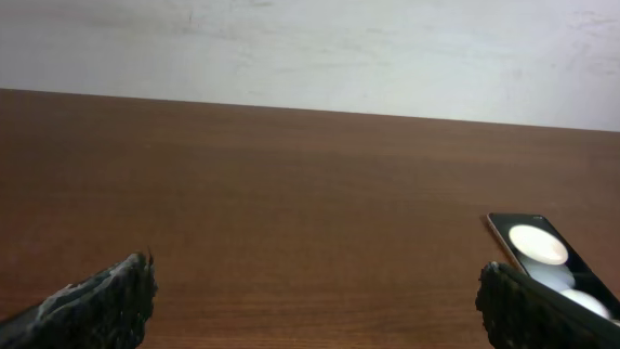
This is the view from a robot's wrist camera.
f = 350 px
[request] What direction, left or right, puts the gripper in line with the phone?
[reply] right
[request] Could you estimate how far the phone is from the camera? Roughly is fine.
[reply] roughly 35 centimetres
